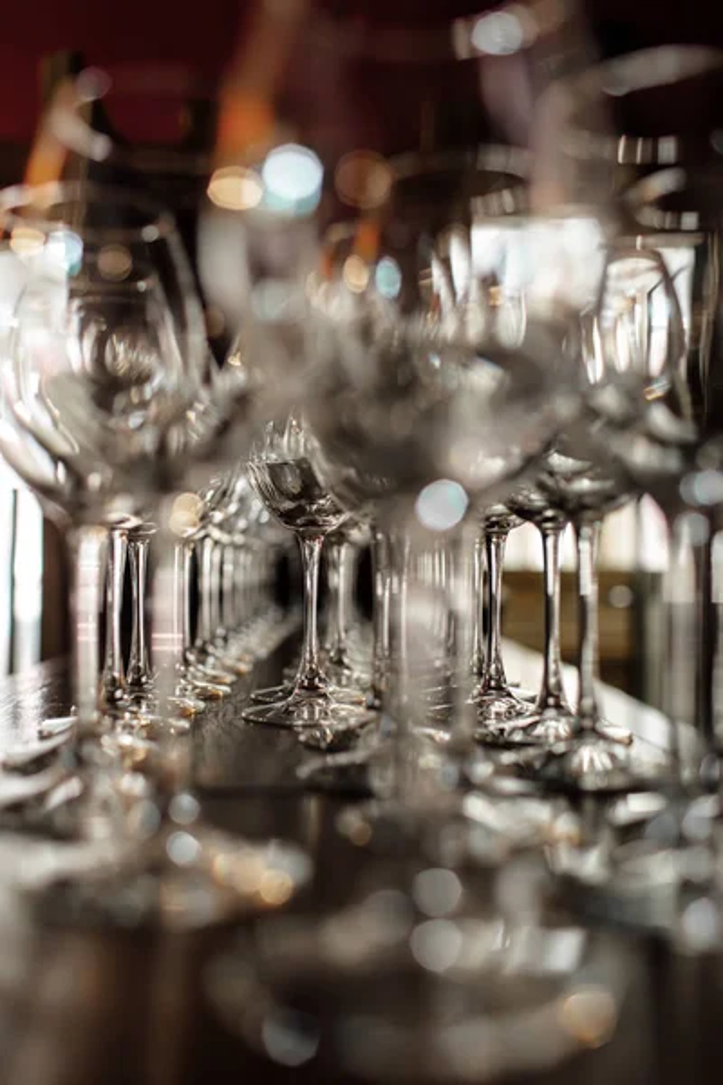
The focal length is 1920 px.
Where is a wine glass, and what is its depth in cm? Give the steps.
Location: (309, 527)
Edges: (288, 418), (317, 729)
Apparent size = sqrt((317 - 288)^2 + (729 - 418)^2) = 312 px
Actual size: about 17.5 cm
Distance from the camera = focal length * actual size / apparent size = 1920 * 17.5 / 312 = 107.7 cm
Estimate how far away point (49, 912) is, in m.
0.643
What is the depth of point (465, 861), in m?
0.697
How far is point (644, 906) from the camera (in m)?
0.648
